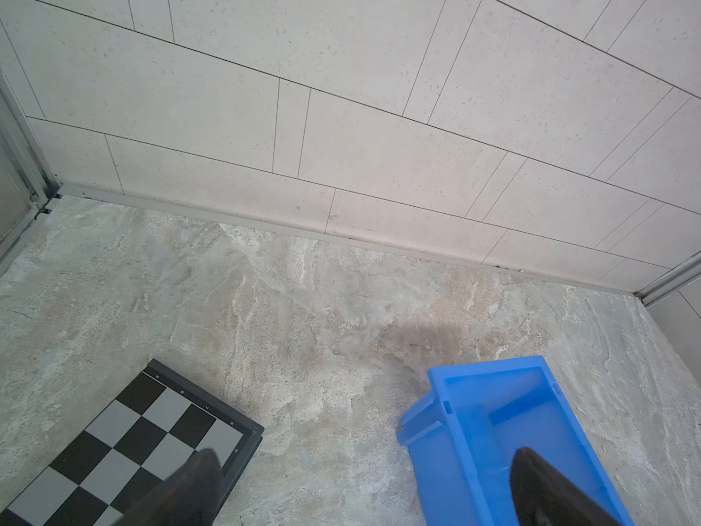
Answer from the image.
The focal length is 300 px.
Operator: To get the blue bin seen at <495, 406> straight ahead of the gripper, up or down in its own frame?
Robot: down
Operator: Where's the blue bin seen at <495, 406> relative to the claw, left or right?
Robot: right
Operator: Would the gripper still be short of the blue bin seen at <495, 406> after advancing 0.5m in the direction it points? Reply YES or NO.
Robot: NO
